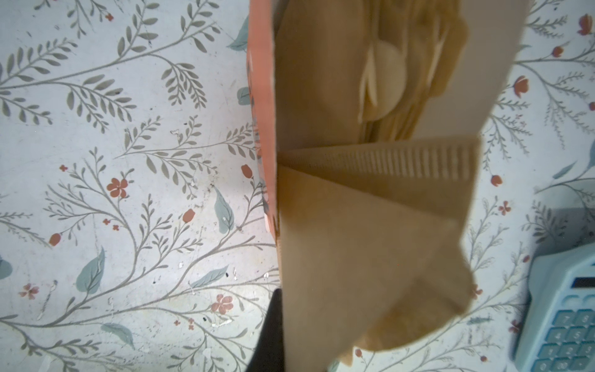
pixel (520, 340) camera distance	206 mm
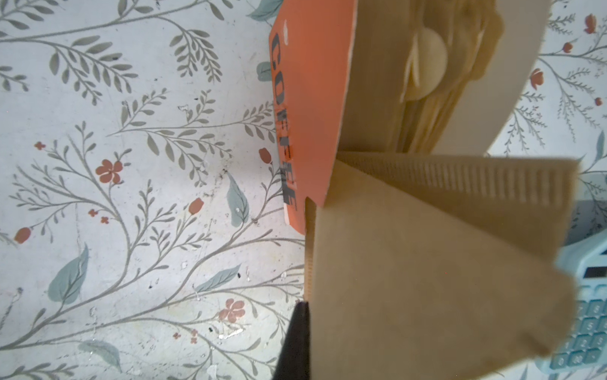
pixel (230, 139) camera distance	155 mm
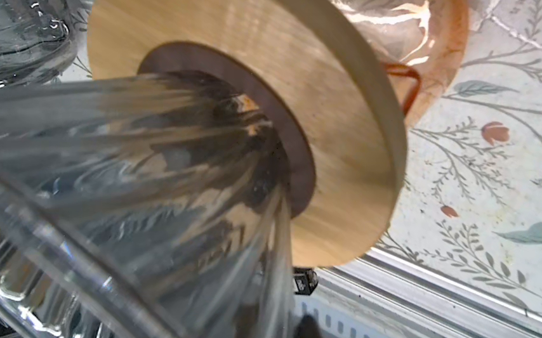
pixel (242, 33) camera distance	91 mm
